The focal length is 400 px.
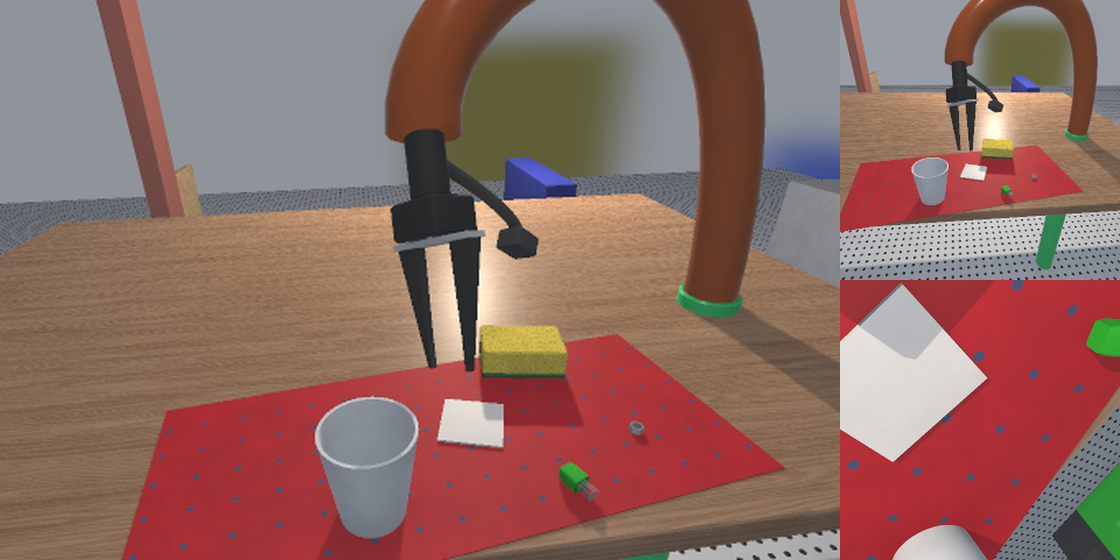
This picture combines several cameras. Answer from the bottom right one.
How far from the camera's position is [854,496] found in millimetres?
223

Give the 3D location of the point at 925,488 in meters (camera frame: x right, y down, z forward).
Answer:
(-0.033, 0.042, 0.243)

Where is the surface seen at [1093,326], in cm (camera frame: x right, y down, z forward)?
(6.1, -5.0, 22.2)

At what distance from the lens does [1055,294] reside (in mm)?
200

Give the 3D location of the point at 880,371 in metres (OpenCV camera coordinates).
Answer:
(-0.045, -0.022, 0.180)

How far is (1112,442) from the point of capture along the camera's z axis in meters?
1.823

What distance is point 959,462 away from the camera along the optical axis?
24.2 centimetres

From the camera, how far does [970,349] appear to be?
19.7 cm

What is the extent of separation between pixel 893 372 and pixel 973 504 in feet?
0.410

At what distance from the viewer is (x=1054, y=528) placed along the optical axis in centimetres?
207.3

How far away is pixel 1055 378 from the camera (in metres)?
0.234

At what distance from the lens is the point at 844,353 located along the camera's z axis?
168 millimetres

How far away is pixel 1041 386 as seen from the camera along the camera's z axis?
0.234 meters
